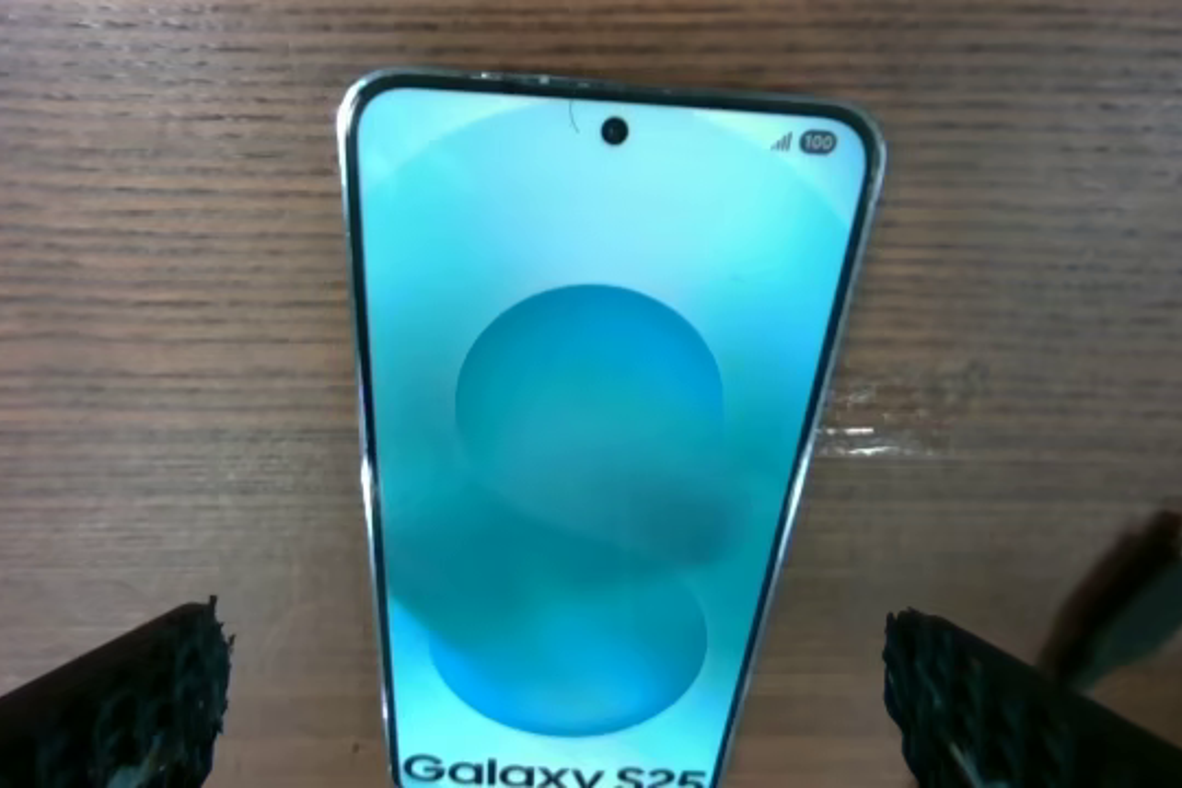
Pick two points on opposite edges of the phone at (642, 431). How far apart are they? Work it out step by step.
True size ≈ 6.9 cm
Endpoints: (364, 426), (811, 435)
Apparent size = √((811 - 364)² + (435 - 426)²) = 447 px
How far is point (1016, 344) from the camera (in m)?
0.113
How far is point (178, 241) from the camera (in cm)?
10.3
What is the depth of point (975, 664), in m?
0.080
